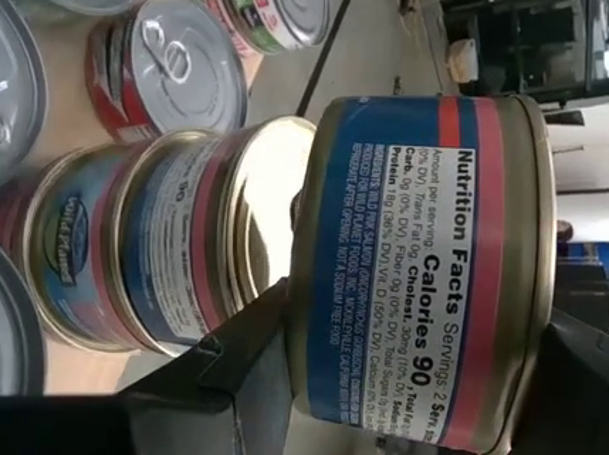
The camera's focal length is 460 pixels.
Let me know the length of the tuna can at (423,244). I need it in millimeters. ~70 mm
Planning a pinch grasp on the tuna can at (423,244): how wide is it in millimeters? ~46 mm
